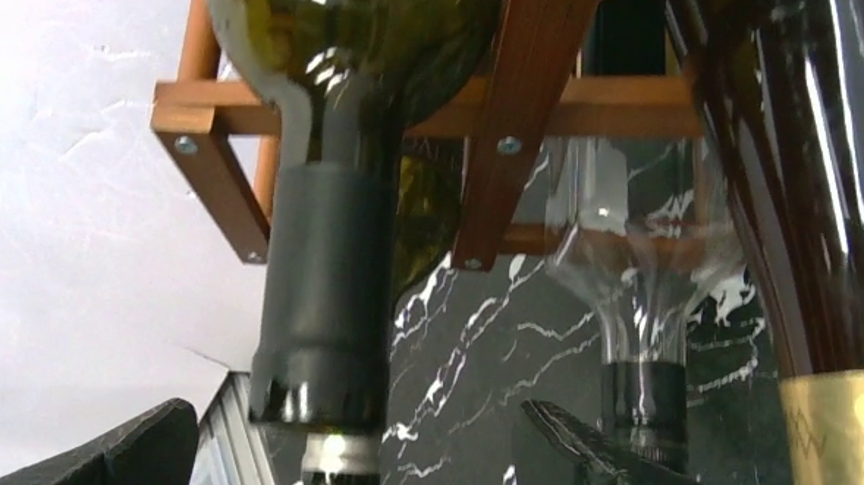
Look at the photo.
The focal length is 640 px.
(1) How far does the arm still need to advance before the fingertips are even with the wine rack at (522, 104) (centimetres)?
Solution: approx. 7.8 centimetres
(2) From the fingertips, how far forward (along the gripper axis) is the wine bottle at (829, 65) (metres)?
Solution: approx. 0.044 metres
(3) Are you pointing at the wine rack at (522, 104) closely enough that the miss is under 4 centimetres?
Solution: no
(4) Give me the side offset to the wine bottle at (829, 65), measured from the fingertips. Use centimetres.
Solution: 10.0 centimetres right
